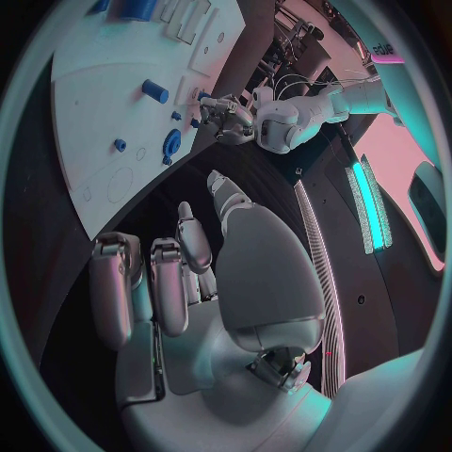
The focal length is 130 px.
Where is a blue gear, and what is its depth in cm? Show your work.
Position in the image: (171, 143)
Edge pixels: (163, 162), (178, 130)
Span in the image = sqrt((178 - 163)**2 + (162 - 130)**2) = 35 px
True span ~ 7.3 cm
Distance = focal length * true span / span in the image = 130 * 7.3 / 35 = 27.1 cm
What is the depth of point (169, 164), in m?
0.30
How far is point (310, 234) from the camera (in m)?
1.53
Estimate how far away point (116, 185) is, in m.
0.17
